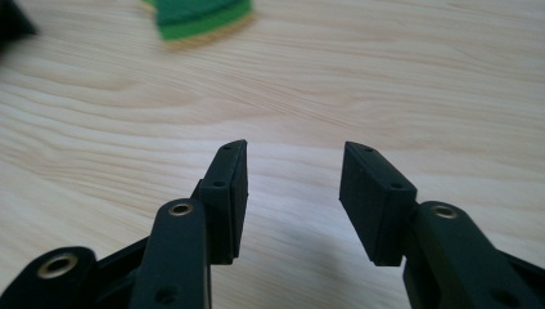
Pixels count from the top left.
1. How far does the camera sit from point (419, 16)?
0.226 metres
2. How far would I have to move to get from point (94, 249) to point (40, 120) in a straight line?
0.106 metres
3. Which is more close to camera, point (36, 280) or point (94, 249)?
Point (36, 280)
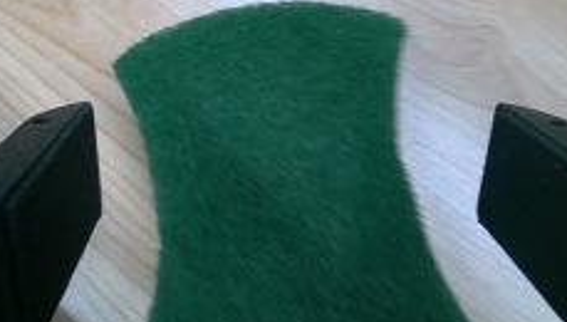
4. How far does the camera sit from point (464, 236)?
0.152 metres
5. How far would I have to move to get from point (417, 283) to point (248, 209) in a straight line?
0.041 metres
6. Which is more close to camera, point (177, 300) or point (110, 241)?
Point (177, 300)
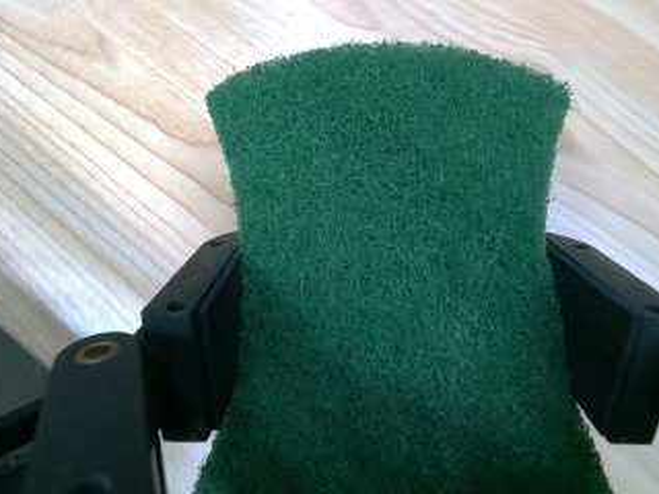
7. How far does the camera sit from point (338, 167)?
0.076 metres
8. How far would I have to move to get from point (31, 355) to point (338, 167) in a straight line?
0.110 metres
9. Which is more close to camera, point (592, 311) or point (31, 355)?
Point (592, 311)
